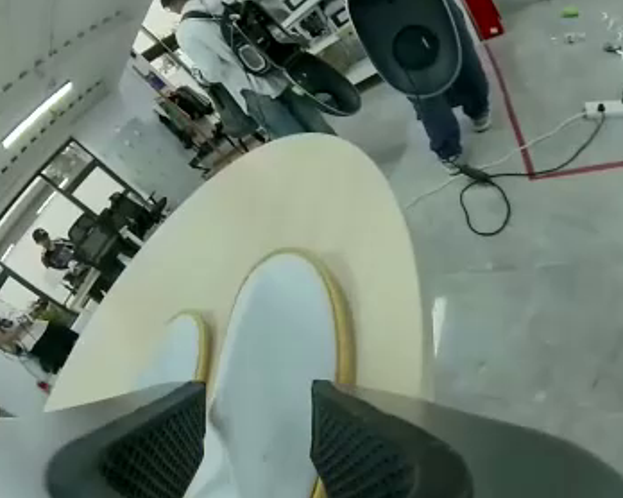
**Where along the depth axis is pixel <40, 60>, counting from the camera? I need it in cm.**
181.5 cm

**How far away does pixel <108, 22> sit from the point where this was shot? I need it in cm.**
246.3 cm

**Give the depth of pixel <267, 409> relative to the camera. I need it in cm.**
12.9 cm

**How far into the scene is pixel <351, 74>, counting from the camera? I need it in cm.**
270.2 cm

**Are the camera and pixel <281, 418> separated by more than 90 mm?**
yep

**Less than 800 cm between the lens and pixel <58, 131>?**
yep

